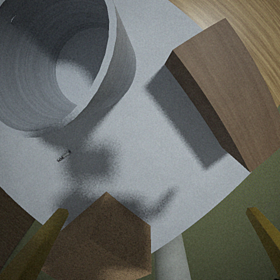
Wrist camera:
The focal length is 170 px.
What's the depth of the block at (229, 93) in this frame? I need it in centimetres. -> 9.8 centimetres
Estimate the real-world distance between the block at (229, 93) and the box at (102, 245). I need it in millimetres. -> 153 millimetres
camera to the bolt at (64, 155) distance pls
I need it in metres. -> 0.180 metres
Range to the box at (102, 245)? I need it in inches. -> 5.0 inches
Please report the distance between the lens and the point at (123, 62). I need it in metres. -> 0.087 metres
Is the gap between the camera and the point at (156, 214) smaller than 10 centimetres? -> No
